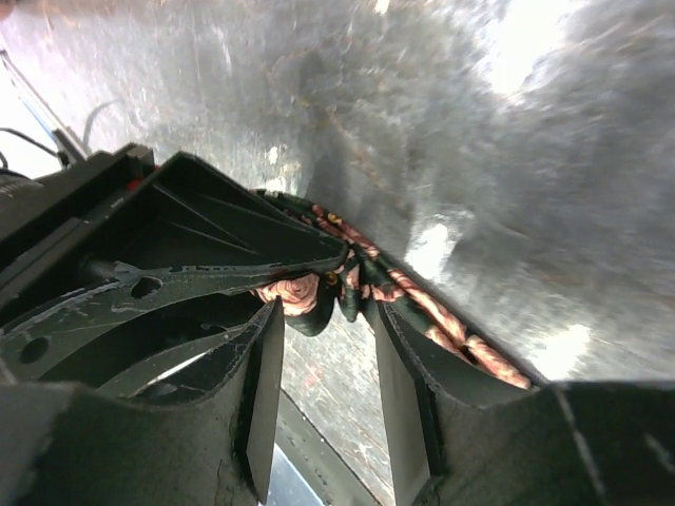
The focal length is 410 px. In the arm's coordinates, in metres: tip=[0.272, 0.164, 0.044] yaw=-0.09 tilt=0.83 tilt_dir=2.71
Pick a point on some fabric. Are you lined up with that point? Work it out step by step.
Fabric: at (366, 279)
Spot straight below the gripper: (387, 272)
Error right in the picture: about -0.009 m
Error up in the picture: about -0.008 m
Picture right, in the arm's axes = (cos(yaw), sin(yaw)) = (cos(-0.09), sin(-0.09)) = (0.996, -0.090)
Picture up, in the arm's axes = (-sin(yaw), cos(yaw)) = (0.090, 0.996)
Move = error right * picture right + error up * picture up = -0.009 * (0.996, -0.090) + (-0.008) * (0.090, 0.996) = (-0.010, -0.007) m
New position = tip + move = (0.272, 0.164) + (-0.010, -0.007) = (0.262, 0.157) m
Length of the move = sqrt((-0.010)^2 + (-0.007)^2) = 0.012 m
Lined up (within 0.02 m)? 0.012 < 0.02, so yes
